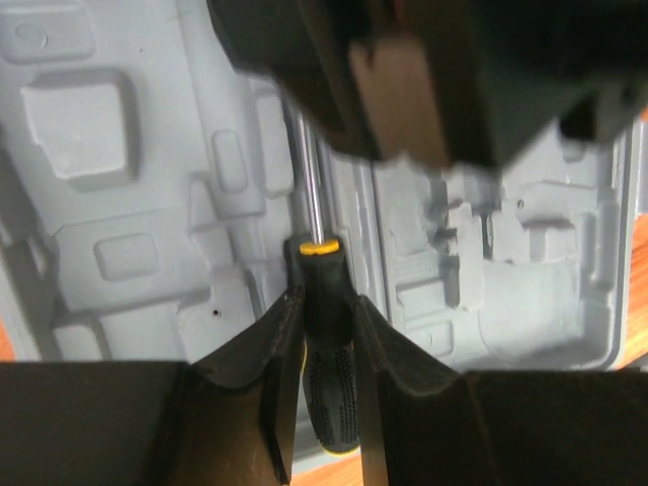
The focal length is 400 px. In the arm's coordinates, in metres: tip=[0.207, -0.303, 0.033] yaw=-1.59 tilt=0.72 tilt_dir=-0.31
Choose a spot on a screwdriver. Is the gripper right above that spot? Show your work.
Screwdriver: at (316, 257)
Going straight down, the gripper lands at: (328, 295)
Error right in the picture ≈ -0.007 m
Error up in the picture ≈ 0.017 m
Picture right, in the arm's axes = (cos(yaw), sin(yaw)) = (cos(-1.59), sin(-1.59)) = (-0.019, -1.000)
Picture up, in the arm's axes = (-sin(yaw), cos(yaw)) = (1.000, -0.019)
Move = error right * picture right + error up * picture up = -0.007 * (-0.019, -1.000) + 0.017 * (1.000, -0.019) = (0.017, 0.007) m
Goal = tip + move = (0.207, -0.303) + (0.017, 0.007) = (0.224, -0.296) m
Length of the move = sqrt(0.017^2 + 0.007^2) = 0.018 m
Lined up (within 0.02 m)? 0.018 < 0.02, so yes
